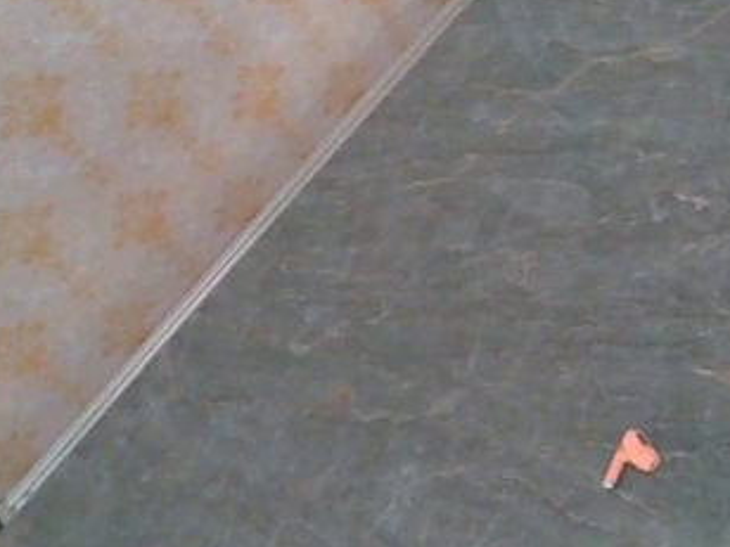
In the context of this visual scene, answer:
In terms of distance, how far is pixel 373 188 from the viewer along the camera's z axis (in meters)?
0.697

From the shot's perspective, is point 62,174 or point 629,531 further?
point 62,174

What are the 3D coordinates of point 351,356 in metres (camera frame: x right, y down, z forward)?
(-0.008, 0.055, 0.603)

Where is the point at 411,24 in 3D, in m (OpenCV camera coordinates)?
(0.043, -0.227, 0.871)

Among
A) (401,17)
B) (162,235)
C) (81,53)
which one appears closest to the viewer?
(81,53)

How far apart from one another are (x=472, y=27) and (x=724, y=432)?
16.78 inches

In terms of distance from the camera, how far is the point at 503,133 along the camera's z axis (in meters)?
0.665

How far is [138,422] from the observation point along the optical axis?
0.662m

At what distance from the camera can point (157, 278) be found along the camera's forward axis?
2.576 ft

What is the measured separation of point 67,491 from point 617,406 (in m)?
0.393

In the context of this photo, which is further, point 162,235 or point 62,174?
point 162,235

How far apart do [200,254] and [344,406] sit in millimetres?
277

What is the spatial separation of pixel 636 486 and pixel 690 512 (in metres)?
0.031

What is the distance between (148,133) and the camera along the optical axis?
0.741 meters

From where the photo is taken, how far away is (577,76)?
667 millimetres

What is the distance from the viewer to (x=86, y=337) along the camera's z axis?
2.496 ft

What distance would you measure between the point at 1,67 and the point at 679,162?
0.456 m

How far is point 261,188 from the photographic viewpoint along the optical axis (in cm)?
82.4

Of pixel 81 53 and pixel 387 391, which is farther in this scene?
pixel 81 53

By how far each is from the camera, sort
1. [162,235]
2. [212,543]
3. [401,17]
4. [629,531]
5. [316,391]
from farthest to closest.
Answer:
[401,17], [162,235], [316,391], [212,543], [629,531]

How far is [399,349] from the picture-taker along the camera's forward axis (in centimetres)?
58.7

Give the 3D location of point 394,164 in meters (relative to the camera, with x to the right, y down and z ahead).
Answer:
(0.023, -0.080, 0.702)

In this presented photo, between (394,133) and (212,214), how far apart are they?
0.179m
